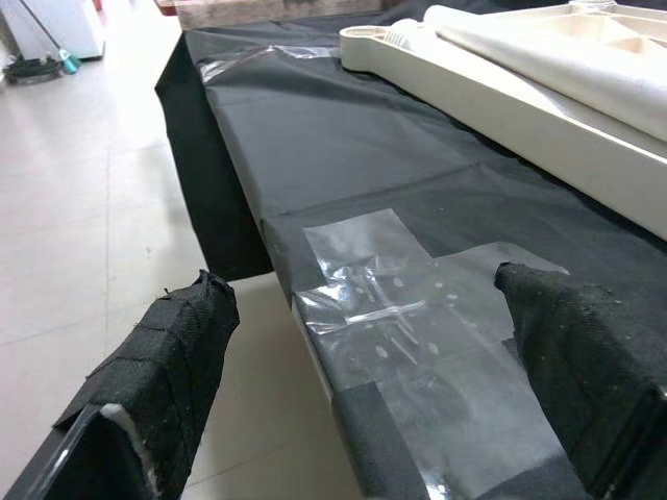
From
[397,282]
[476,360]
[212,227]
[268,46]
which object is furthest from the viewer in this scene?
[212,227]

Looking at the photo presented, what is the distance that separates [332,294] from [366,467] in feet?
0.263

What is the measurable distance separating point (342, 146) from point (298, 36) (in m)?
0.362

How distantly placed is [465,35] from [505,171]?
17.7 centimetres

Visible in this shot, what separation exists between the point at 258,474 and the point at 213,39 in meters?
0.769

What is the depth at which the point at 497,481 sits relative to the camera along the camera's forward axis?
0.428 ft

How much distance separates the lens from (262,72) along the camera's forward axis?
466 millimetres

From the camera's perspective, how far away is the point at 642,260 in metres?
0.212

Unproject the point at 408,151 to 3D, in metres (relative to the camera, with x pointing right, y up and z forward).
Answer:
(0.054, 0.074, 0.314)

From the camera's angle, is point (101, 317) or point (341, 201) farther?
point (101, 317)

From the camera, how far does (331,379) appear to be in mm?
166

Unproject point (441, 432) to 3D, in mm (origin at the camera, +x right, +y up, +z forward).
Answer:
(36, -62, 144)

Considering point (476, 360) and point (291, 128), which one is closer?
point (476, 360)

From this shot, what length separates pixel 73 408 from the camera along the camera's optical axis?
59 mm

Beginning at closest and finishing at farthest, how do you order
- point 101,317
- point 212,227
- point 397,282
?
point 397,282 → point 212,227 → point 101,317

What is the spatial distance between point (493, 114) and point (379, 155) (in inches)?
3.66

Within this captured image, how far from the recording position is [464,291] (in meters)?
0.198

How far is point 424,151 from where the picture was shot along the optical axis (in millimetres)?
313

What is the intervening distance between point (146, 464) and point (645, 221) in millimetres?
261

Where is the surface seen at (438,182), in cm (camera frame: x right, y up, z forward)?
(6.8, 4.5, 27.7)

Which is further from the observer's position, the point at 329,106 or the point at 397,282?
the point at 329,106

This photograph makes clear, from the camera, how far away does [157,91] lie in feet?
2.454

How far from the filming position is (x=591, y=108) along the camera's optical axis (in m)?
0.273
